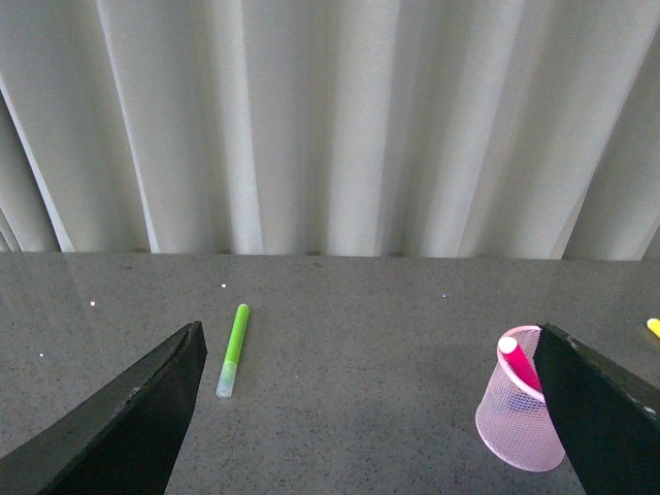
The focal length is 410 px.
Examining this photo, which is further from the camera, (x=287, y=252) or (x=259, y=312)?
(x=287, y=252)

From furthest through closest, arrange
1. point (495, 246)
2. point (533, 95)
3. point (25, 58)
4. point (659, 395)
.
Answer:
point (495, 246) → point (533, 95) → point (25, 58) → point (659, 395)

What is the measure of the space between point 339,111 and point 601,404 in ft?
1.693

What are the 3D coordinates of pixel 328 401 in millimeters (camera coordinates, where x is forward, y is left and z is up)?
(419, 1, -151)

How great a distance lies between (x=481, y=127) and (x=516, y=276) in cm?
23.9

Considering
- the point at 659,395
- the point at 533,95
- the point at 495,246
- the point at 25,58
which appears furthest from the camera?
the point at 495,246

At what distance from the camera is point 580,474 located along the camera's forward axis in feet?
0.282

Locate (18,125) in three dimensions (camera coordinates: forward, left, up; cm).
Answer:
(50.4, 38.5, 15.8)

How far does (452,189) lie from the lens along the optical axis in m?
0.604

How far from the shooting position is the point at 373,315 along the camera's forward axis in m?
0.538

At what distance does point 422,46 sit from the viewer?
1.704ft

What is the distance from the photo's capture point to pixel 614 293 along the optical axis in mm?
605

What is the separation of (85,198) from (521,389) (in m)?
0.605

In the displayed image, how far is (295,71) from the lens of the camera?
0.508 metres

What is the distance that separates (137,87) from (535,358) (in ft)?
1.763

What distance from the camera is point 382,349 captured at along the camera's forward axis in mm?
486

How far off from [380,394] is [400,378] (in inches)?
1.30

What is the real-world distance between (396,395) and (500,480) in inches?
4.68

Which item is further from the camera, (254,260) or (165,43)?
(254,260)

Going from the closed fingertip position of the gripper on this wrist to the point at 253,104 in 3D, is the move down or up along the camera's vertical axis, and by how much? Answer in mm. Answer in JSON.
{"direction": "up", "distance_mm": 206}

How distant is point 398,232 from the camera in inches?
26.89

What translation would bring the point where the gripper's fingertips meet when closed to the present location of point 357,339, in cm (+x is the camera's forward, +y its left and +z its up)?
(39.5, -2.5, -8.3)

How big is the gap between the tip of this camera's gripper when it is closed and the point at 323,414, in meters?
0.334

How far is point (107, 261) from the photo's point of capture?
2.007 feet

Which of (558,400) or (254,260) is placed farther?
(254,260)

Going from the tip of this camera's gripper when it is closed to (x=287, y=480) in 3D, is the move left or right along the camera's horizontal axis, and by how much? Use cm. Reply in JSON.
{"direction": "left", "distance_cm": 4.5}

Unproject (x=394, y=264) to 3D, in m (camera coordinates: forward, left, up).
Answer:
(0.643, -0.101, -0.018)
